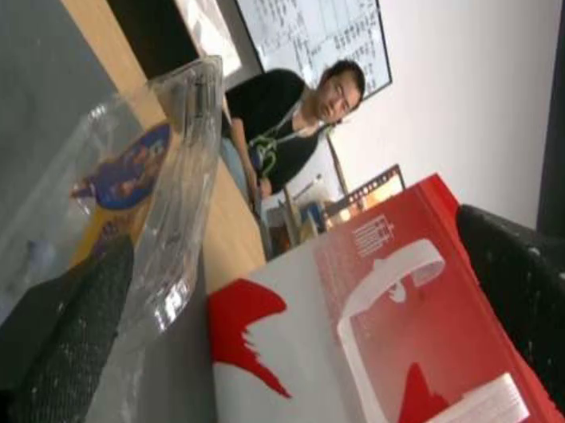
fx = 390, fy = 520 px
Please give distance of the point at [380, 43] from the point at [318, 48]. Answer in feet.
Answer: 1.5
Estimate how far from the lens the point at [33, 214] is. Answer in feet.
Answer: 0.8
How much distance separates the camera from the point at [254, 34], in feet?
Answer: 8.2
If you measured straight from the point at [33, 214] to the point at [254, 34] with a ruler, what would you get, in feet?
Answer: 8.0
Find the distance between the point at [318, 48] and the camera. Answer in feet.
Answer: 8.8
